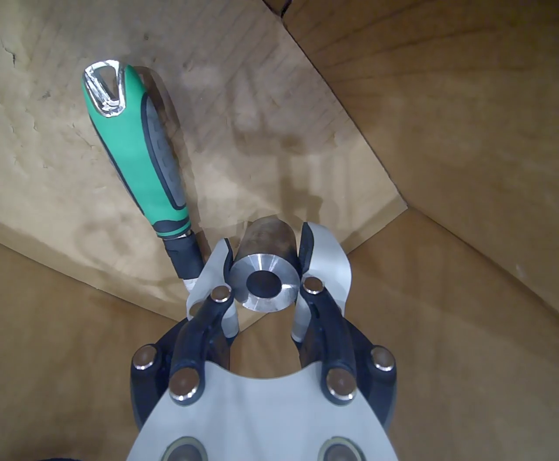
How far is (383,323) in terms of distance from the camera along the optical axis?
0.442 feet

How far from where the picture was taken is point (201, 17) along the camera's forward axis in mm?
90

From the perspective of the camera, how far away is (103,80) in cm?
8.4

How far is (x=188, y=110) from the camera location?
0.111m

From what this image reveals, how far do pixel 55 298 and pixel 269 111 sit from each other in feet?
0.642

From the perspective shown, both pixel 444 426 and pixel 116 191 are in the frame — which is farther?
pixel 116 191

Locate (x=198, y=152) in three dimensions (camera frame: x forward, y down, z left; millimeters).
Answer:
(125, -48, 42)

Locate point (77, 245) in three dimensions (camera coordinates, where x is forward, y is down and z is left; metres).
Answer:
(0.151, 0.008, 0.139)

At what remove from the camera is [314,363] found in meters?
0.064

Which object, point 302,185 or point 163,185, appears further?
point 302,185

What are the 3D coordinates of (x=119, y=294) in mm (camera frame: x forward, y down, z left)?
(179, 52, 127)

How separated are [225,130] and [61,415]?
7.51 inches

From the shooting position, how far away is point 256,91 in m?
0.109

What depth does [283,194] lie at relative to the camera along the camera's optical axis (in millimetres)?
147

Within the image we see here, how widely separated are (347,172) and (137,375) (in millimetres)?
149

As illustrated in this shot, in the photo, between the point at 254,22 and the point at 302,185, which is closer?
the point at 254,22

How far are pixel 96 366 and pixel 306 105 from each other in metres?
0.217

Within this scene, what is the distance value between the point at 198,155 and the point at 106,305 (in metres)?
0.146

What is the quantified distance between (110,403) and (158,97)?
191 mm

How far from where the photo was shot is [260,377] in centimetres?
18.2

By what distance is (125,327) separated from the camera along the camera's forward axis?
0.172 m
